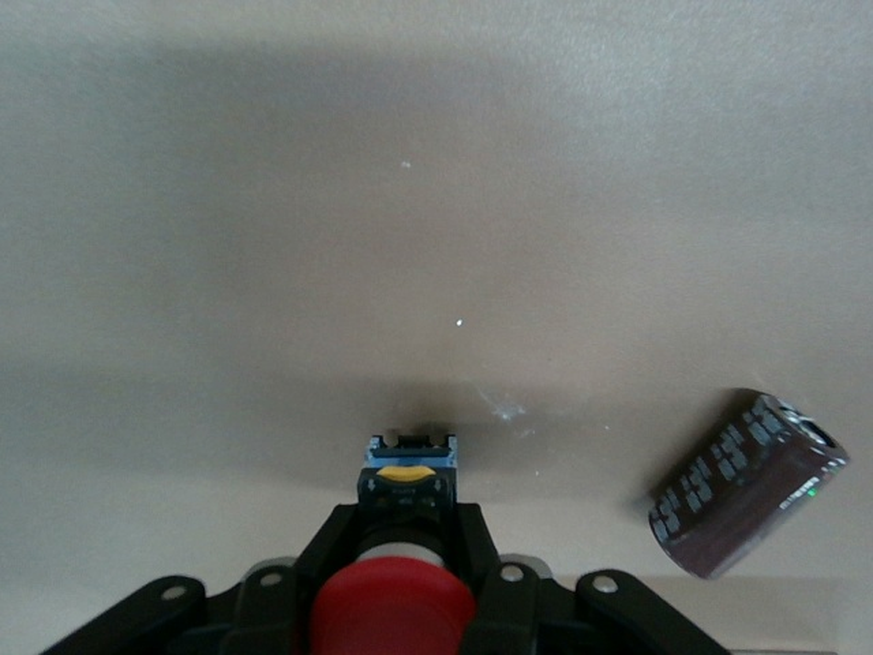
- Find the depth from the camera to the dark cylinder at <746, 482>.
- Estimated at 16.6 cm.
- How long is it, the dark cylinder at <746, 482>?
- Maybe 6.5 cm.
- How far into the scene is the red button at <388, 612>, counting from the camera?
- About 10.7 cm.
